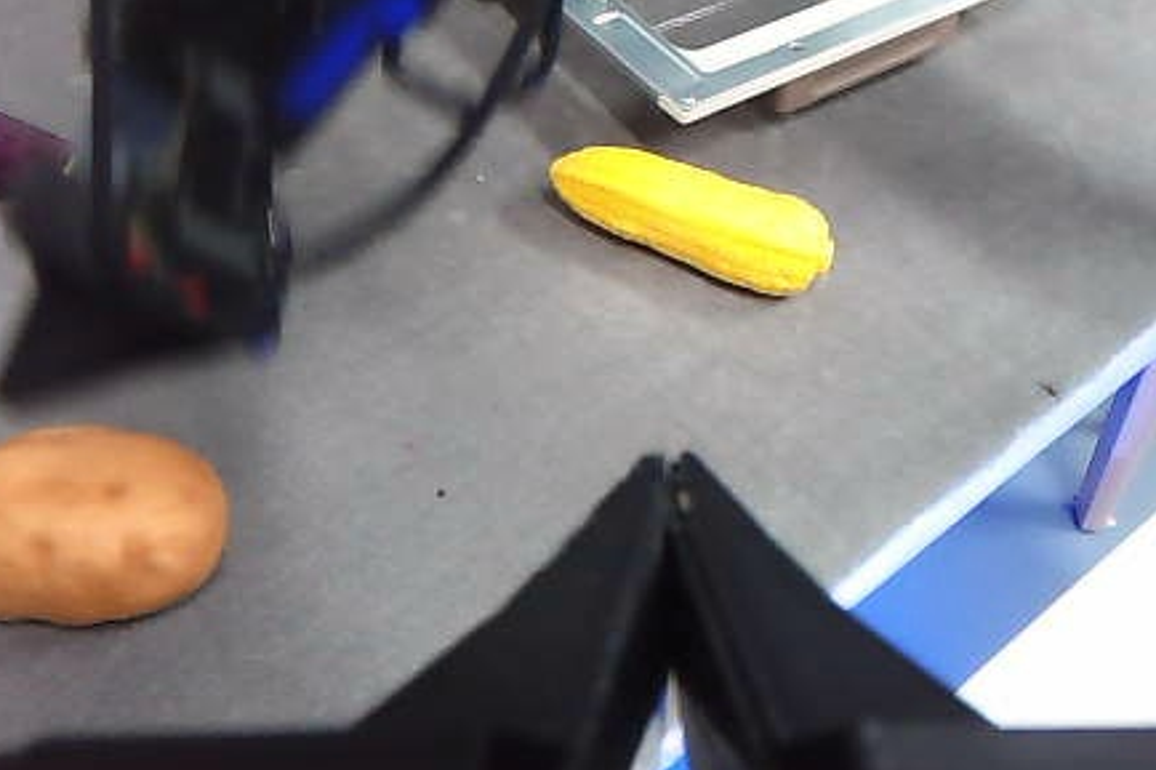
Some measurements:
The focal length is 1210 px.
Input: Which appears later when sweeping across the photo from left to right, the potato or the corn? Format: JSON
Output: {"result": "the corn"}
Input: A tool is carried from the corn straight over to the potato. Does it head right or left in the picture? Format: JSON
Output: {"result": "left"}
Input: Ranking the objects by how close they appear to the image's bottom edge, closest first, does the potato rank above the corn? Format: JSON
Output: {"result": "yes"}
